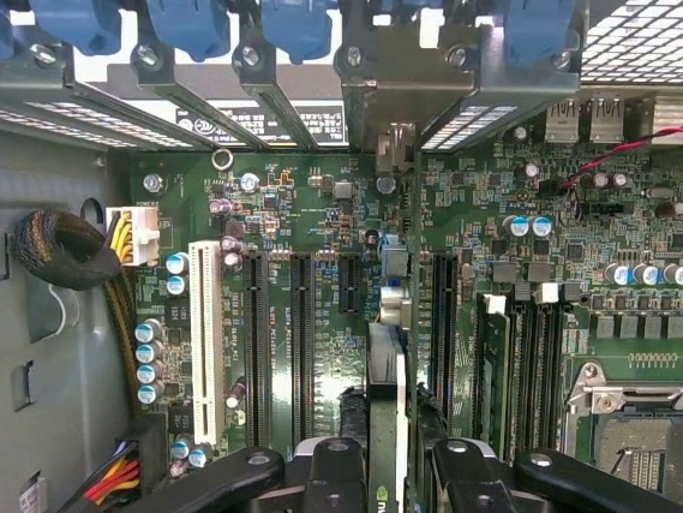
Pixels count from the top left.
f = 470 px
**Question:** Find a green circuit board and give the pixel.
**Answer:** (x=336, y=226)

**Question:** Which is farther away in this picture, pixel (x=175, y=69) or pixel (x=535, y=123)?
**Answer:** pixel (x=535, y=123)

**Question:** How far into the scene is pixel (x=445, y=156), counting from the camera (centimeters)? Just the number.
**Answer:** 20.0

